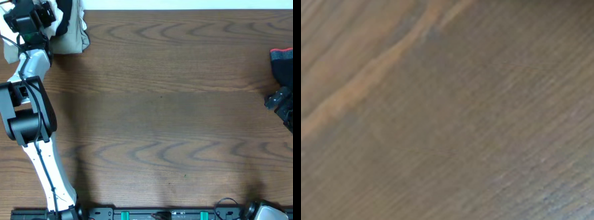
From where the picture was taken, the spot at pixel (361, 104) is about 300 mm away.
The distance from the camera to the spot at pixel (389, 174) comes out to 290 mm.
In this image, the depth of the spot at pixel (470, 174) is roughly 264 mm.
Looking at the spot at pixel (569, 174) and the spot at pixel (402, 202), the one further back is the spot at pixel (402, 202).
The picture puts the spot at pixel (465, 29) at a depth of 265 mm.
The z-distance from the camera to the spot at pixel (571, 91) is 237 mm.
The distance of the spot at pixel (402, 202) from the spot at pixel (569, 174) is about 112 mm.
